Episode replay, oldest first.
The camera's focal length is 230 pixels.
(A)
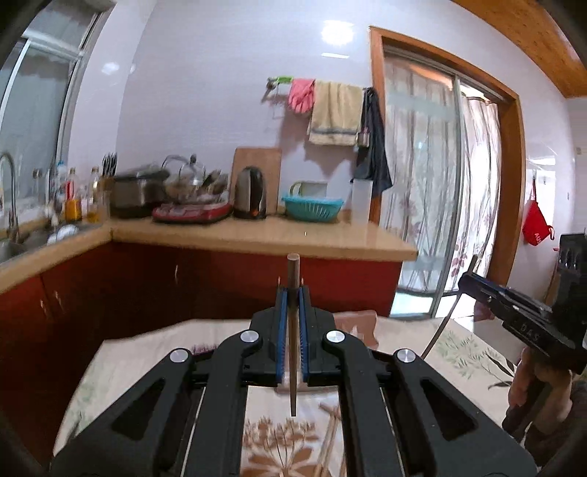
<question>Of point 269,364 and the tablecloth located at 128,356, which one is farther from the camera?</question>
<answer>The tablecloth located at 128,356.</answer>
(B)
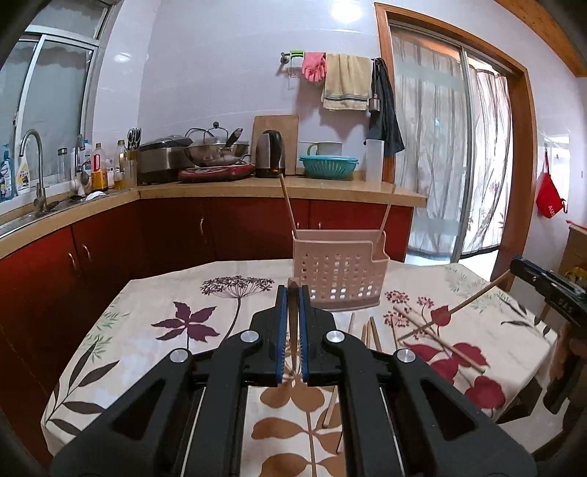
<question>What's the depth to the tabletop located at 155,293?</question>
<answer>Its depth is about 17.2 in.</answer>
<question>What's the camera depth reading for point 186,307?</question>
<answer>Its depth is about 16.0 in.</answer>
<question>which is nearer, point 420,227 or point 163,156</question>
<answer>Point 163,156 sits closer.</answer>
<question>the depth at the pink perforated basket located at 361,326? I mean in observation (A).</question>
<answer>It's roughly 15.2 in from the lens.</answer>
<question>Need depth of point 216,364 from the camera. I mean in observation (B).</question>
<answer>Roughly 2.5 in.</answer>
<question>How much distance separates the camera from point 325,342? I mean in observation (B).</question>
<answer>The depth is 3.0 in.</answer>
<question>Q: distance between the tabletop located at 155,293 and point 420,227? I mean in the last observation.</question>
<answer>I'd say 63.2 in.</answer>
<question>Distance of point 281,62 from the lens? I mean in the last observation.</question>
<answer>Roughly 41.3 in.</answer>
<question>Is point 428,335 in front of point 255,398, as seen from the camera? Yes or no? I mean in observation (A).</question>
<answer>no</answer>
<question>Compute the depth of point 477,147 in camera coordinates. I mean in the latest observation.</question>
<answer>Close to 44.9 in.</answer>
